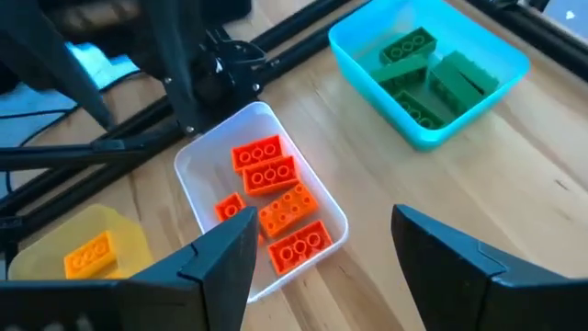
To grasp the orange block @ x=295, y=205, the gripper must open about 3.4 cm.
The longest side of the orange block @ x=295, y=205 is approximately 6.4 cm.
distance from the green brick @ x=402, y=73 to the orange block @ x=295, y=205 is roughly 19.9 cm
